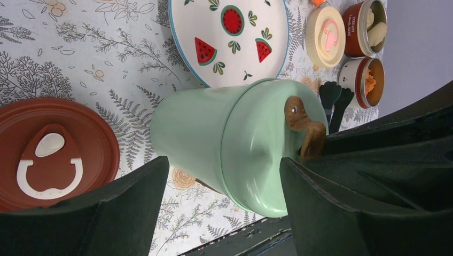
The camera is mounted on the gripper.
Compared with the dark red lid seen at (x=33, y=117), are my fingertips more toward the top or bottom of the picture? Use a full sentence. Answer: The fingertips are nearer the bottom of the picture than the dark red lid seen at (x=33, y=117).
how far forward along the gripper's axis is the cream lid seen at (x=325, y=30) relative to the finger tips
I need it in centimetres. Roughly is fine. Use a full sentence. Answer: The fingertips would draw even with the cream lid seen at (x=325, y=30) after a forward move of 35cm.
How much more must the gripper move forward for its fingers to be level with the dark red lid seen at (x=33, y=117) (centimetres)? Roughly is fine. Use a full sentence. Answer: The forward distance from the fingertips along the tool axis to the dark red lid seen at (x=33, y=117) is 5cm.
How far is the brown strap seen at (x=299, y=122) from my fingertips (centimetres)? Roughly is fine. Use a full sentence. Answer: Distance from the claw tips to the brown strap seen at (x=299, y=122) is estimated at 6cm.
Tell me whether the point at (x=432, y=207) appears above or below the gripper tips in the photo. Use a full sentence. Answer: The point at (x=432, y=207) appears below the gripper tips in the photo.
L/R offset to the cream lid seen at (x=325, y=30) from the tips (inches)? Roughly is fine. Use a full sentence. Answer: Taken left-right from the claw, the cream lid seen at (x=325, y=30) is located 7in to the right.
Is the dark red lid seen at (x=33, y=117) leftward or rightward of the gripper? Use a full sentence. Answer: The dark red lid seen at (x=33, y=117) is positioned to the gripper's left.
